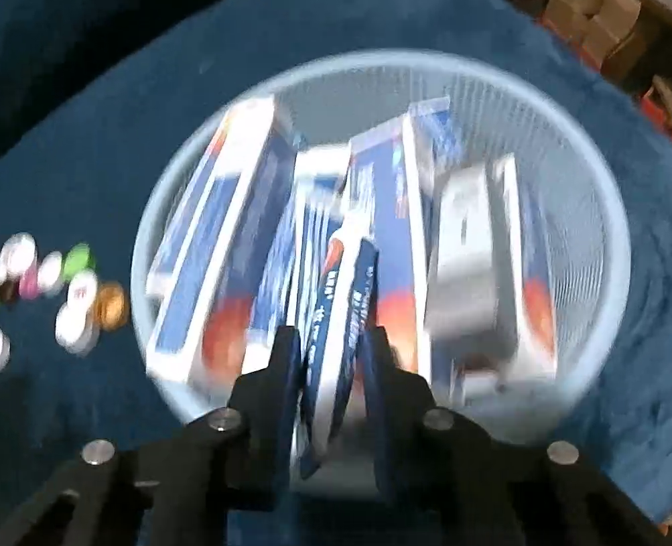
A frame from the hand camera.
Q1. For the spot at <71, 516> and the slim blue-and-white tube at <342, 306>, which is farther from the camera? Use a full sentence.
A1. When the spot at <71, 516> and the slim blue-and-white tube at <342, 306> are compared by camera distance, the farther is the slim blue-and-white tube at <342, 306>.

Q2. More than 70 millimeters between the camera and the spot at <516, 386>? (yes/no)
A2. yes

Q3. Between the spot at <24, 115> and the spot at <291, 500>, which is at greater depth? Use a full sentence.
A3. Of the spot at <24, 115> and the spot at <291, 500>, the one sitting further away is the spot at <24, 115>.

